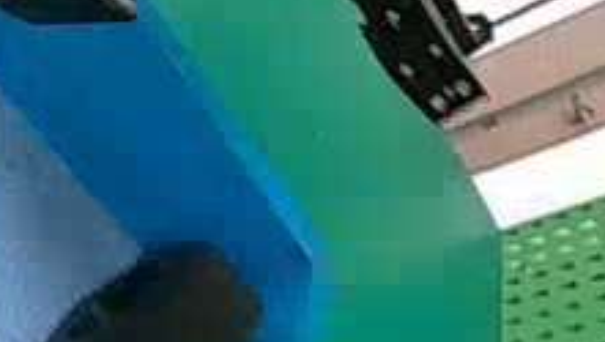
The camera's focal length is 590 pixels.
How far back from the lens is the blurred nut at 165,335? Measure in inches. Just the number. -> 11.8
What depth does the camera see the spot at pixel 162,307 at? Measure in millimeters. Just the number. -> 305
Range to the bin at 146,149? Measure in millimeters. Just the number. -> 339
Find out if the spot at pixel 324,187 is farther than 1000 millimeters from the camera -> no
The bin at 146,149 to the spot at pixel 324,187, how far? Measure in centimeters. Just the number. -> 32.5
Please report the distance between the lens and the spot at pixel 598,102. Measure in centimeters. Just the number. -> 156.9
